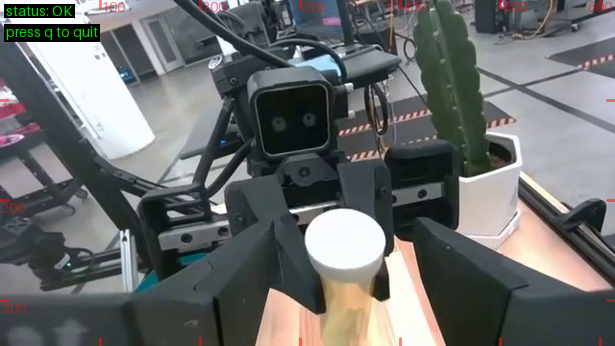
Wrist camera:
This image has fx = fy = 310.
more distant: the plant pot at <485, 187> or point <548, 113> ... point <548, 113>
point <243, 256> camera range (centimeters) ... 8
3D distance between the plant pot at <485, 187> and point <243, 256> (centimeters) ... 43
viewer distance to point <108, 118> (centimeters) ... 366
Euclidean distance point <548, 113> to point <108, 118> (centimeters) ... 446
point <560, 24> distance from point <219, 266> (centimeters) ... 526
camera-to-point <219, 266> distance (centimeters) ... 7
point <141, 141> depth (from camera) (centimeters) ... 395
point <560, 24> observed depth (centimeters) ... 384
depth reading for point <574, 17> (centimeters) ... 381
